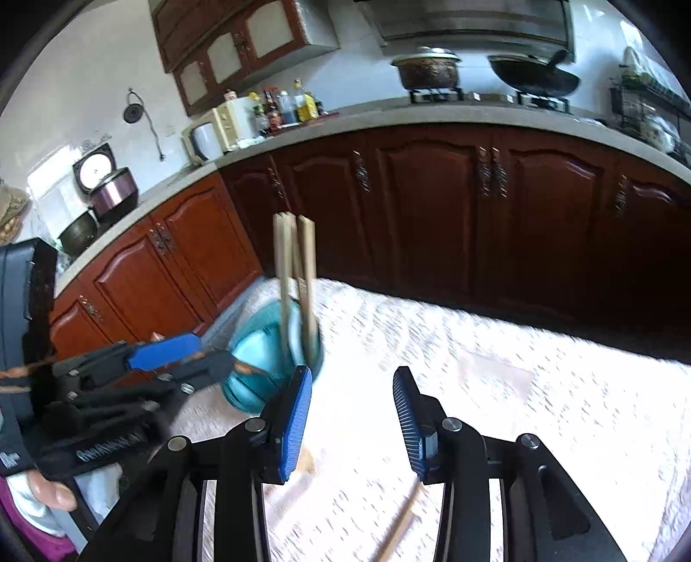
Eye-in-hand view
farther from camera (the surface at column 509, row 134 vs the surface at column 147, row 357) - the surface at column 509, row 134
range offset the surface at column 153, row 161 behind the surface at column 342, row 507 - 91.0 cm
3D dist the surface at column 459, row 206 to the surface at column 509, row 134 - 28.8 cm
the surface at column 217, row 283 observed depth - 126.2 cm
